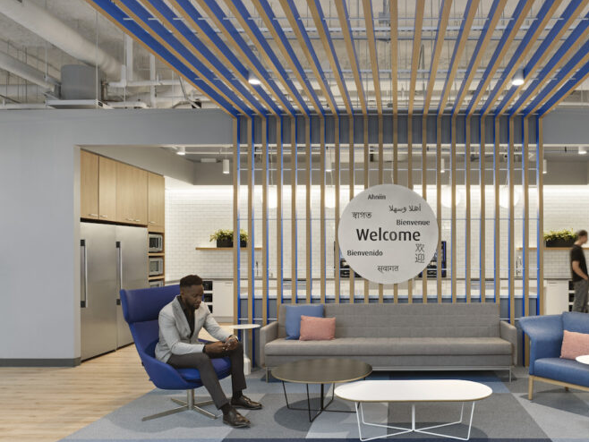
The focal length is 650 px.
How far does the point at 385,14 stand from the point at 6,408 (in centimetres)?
491

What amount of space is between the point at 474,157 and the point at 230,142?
6.81 metres

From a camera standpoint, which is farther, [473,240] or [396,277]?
[473,240]

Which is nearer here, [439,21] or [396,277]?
[439,21]

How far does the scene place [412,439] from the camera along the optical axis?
463 cm

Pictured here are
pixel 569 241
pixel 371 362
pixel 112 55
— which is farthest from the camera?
pixel 569 241

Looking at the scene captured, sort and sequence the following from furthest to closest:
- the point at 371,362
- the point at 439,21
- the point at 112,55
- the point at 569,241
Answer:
the point at 569,241 → the point at 112,55 → the point at 371,362 → the point at 439,21

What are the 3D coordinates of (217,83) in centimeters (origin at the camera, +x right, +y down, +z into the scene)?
(-70, -126, 593)

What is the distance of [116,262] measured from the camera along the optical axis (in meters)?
8.59

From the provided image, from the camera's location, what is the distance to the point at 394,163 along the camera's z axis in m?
7.38

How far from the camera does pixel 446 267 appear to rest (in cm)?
1131

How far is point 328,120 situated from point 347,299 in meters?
2.08

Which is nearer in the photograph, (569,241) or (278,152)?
(278,152)

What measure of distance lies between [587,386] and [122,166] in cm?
621

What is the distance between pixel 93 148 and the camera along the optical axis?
7.83 m

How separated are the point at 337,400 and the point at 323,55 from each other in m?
4.74

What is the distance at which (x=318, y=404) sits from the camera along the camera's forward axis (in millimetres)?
5592

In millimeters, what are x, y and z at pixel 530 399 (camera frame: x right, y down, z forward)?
(2072, 1569, 5748)

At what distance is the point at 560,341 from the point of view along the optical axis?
19.7 ft

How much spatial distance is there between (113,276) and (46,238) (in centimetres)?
122

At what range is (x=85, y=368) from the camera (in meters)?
7.40

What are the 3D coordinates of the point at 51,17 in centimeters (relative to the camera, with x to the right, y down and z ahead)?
(-251, -211, 664)

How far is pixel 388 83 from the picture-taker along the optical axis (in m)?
8.03
